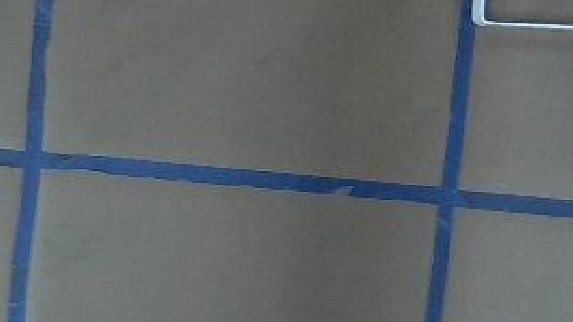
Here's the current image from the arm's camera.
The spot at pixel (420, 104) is 0 millimetres above the table.
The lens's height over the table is 495 millimetres.
